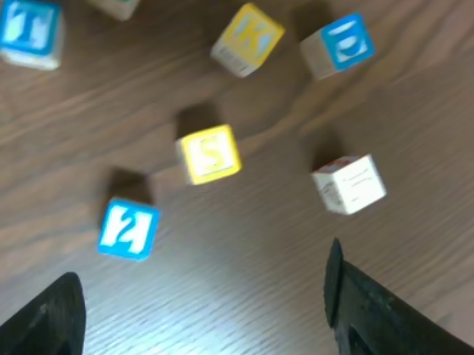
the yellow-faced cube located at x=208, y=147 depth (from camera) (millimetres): 239
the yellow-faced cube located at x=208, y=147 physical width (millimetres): 33
